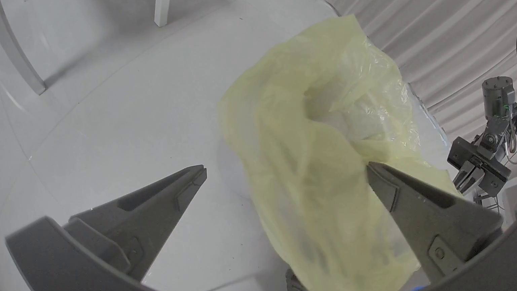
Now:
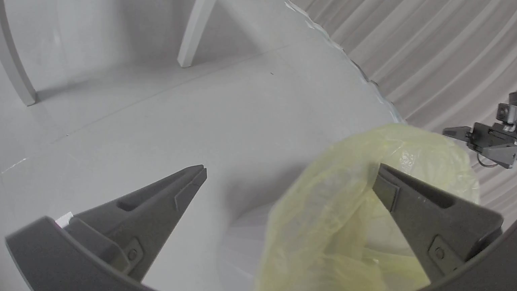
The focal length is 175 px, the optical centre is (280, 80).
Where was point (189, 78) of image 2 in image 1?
[168, 34]
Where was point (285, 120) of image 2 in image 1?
[257, 55]
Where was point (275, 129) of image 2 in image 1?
[249, 63]
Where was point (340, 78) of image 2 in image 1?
[311, 16]
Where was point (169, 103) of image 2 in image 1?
[155, 56]
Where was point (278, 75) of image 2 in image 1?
[248, 19]
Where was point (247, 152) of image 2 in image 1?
[226, 84]
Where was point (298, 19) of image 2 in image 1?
out of view
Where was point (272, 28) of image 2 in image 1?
out of view
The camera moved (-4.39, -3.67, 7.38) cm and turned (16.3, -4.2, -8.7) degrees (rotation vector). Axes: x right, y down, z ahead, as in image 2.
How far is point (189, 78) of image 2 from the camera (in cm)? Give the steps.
Match in image 1: (168, 34)
Lens distortion: too large to triangulate
Estimated depth ≈ 37.0 cm
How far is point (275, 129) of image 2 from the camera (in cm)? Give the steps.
Match in image 1: (249, 63)
Lens distortion: small
With the camera's turn undone = (249, 63) rotated by (-16.3, 4.2, 8.7) degrees = (261, 109)
Disparity in y = 109 - 129 = -20 px
Pixels from centre = 109 - 80 = 29 px
Depth = (focal length · move down - pixels from centre · move ahead) / disparity = (175 · (-3.67) - 29 · 7.38) / (-20) = (-642.25 - 214.02) / (-20) = -856.27 / (-20) = 42.8 cm
